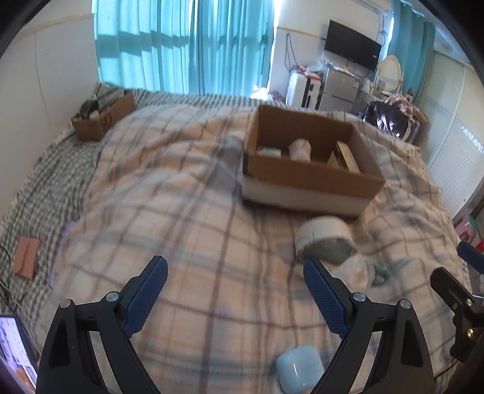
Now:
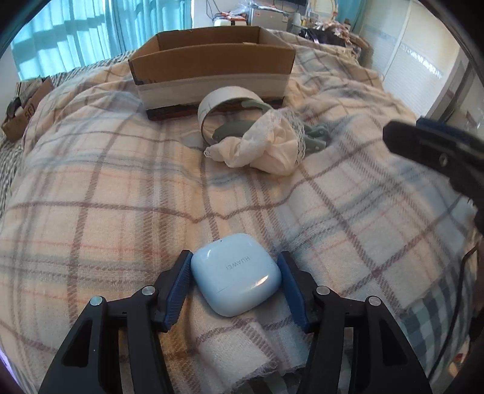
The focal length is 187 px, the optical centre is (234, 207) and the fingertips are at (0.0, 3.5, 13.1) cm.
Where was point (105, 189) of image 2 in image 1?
[225, 303]
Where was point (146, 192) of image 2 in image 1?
[255, 307]
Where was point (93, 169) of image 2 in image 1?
[214, 279]
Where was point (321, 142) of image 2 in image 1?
[380, 279]
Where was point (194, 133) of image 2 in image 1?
[287, 244]
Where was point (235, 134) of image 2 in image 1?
[322, 260]
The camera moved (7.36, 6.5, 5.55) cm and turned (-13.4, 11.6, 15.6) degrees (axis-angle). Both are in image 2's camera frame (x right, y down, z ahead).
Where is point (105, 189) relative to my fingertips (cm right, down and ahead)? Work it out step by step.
Same point in image 1: (225, 303)
Lens distortion: too large to triangulate
Depth by eye ≈ 11.3 cm
Right of the camera ≈ -9.6 cm
Down from the camera ≈ -1.4 cm
Offset = (right, down, depth) - fingertips = (-9.6, -1.4, 11.3) - (0.0, 3.5, 13.1) = (-9.6, -4.9, -1.8) cm
Between the fingers? no
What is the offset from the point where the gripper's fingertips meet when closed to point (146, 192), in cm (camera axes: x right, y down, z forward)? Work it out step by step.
Same point in image 1: (255, 307)
Lens distortion: too large to triangulate
Depth by eye ≈ 12.8 cm
Right of the camera ≈ -6.6 cm
Down from the camera ≈ -1.2 cm
Offset = (right, down, depth) - fingertips = (-6.6, -1.2, 12.8) - (0.0, 3.5, 13.1) = (-6.6, -4.7, -0.3) cm
Between the fingers? no
